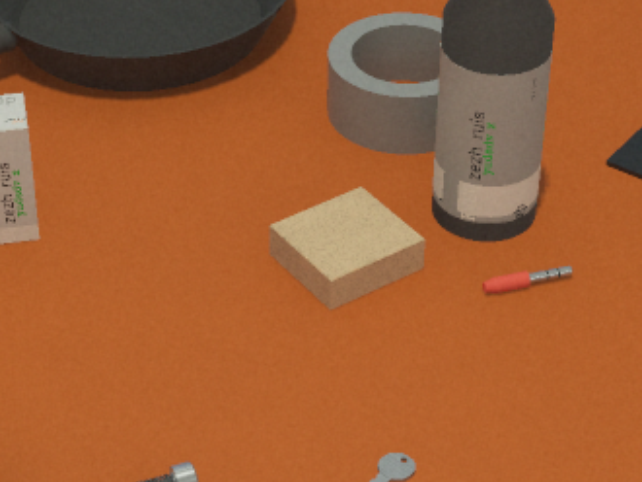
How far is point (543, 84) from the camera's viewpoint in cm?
117.7

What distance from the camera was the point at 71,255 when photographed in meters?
1.219

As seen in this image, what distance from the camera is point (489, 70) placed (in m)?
1.153

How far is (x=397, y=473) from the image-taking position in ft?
3.497

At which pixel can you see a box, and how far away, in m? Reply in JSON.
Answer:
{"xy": [347, 247], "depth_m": 1.188}
